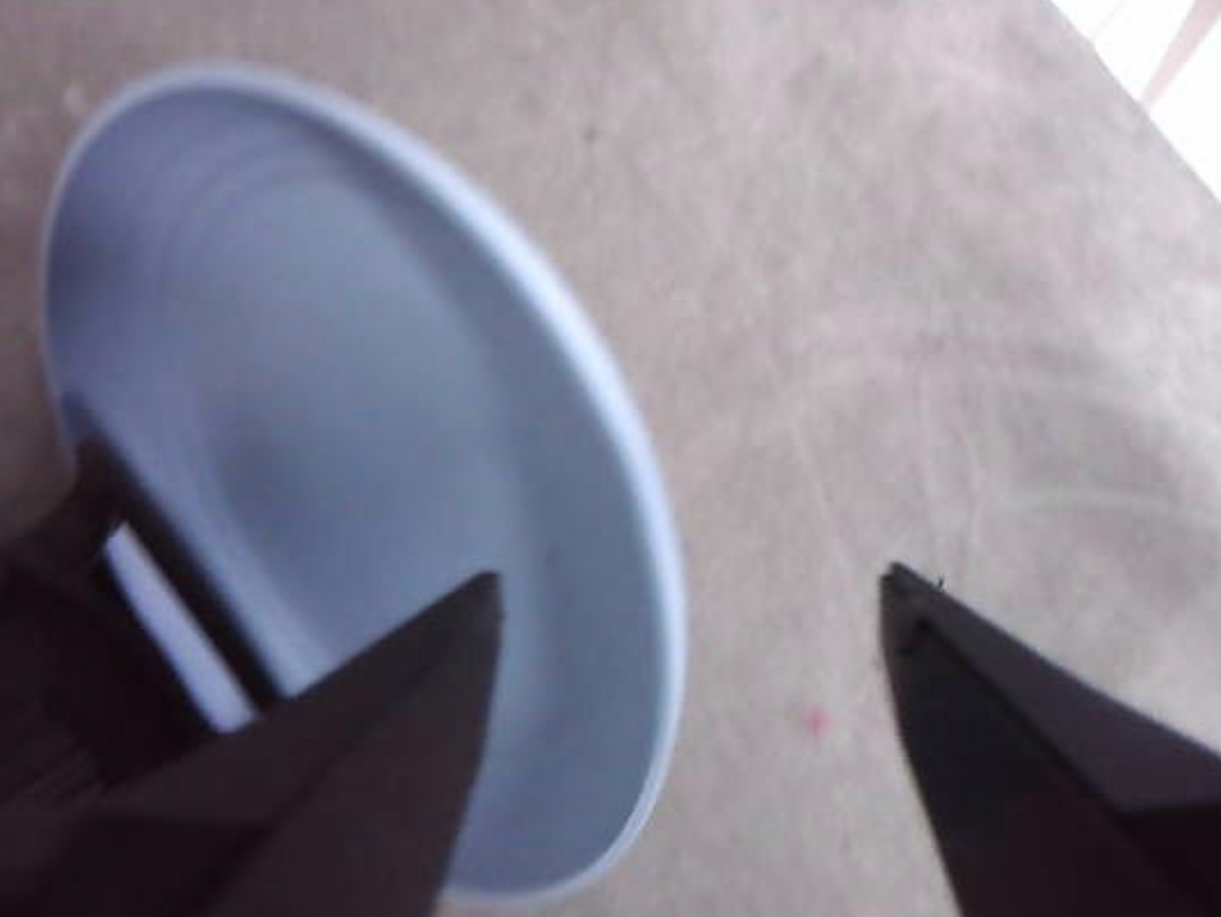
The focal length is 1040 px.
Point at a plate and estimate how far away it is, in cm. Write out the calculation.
Position in the image: (334, 417)
Opposite edges: (129, 92), (641, 824)
Apparent size = sqrt((641 - 129)^2 + (824 - 92)^2) = 893 px
Physical size ≈ 19.6 cm
Distance from the camera = focal length * physical size / apparent size = 1040 * 19.6 / 893 = 22.8 cm
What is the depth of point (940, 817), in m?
0.11
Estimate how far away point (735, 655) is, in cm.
39.0
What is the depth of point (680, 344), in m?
0.44
